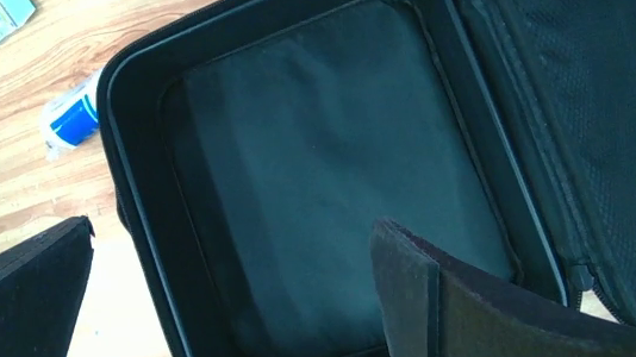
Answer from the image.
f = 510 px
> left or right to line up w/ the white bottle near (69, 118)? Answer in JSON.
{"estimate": "left"}
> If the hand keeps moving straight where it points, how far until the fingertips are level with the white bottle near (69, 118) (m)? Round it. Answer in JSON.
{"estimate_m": 0.20}
